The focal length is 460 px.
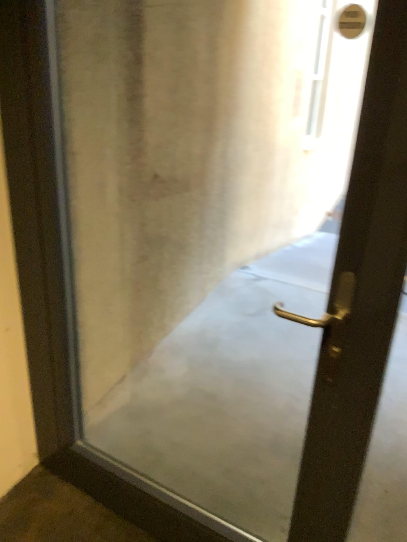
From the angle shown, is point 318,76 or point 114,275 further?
point 318,76

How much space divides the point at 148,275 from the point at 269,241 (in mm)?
1607

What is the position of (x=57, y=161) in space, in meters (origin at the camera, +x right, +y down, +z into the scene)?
(-0.45, -0.32, 1.40)

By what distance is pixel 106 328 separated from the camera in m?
2.13

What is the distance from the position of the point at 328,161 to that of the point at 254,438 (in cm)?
199

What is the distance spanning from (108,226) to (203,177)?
1.33 m

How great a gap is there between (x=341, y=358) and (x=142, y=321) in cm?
172

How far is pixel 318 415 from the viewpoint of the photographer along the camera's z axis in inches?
44.8

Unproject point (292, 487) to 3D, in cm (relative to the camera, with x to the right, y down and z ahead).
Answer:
(37, 90, 186)

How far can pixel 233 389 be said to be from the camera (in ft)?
8.11

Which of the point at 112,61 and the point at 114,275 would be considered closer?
the point at 112,61

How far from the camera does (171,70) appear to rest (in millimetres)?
2488

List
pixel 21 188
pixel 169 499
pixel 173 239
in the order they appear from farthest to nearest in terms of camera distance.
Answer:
pixel 173 239 > pixel 169 499 > pixel 21 188

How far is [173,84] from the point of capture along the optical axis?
8.36ft

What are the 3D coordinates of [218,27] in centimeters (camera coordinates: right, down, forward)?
(10, -153, 294)

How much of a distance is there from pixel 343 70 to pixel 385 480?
2.46m

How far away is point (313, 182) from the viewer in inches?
128

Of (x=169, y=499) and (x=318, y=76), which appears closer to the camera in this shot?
(x=169, y=499)

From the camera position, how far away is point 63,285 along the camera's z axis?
155cm

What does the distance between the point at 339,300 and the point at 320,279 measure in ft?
8.51

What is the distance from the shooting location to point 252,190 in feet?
12.7

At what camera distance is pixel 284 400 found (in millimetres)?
2398

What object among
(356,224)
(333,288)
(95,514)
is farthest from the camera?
(95,514)
